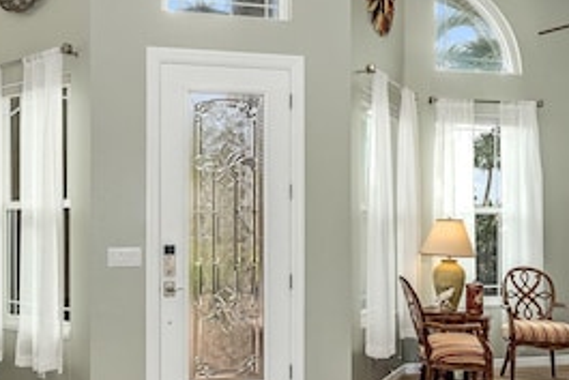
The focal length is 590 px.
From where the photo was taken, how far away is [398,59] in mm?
5120

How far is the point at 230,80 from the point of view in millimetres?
3950

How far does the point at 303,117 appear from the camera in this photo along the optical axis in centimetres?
407

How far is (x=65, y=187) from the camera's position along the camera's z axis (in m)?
3.88

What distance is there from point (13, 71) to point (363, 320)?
3071 mm

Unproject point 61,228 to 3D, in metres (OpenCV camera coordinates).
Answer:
(-1.48, 0.26, 3.81)

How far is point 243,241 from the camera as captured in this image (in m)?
3.95

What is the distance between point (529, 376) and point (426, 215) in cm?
166

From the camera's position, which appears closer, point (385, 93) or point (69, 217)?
point (69, 217)

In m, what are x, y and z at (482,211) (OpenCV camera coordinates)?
(1.80, 0.22, 5.63)

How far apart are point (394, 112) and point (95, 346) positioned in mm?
2887

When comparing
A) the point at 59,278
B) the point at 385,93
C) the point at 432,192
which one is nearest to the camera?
the point at 59,278

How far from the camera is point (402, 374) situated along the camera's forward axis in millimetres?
5208

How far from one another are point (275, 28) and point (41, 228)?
205 cm

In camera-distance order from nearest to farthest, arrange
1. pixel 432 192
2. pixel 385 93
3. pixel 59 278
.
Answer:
pixel 59 278 < pixel 385 93 < pixel 432 192

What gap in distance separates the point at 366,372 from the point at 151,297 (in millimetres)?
1749

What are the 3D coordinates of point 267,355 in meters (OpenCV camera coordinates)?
(-0.13, 1.12, 3.93)

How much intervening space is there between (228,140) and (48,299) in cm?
158

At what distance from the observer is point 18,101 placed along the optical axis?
4206 millimetres

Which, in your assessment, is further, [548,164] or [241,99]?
[548,164]

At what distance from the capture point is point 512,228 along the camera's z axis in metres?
5.61

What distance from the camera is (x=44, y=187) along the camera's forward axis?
3.85 m
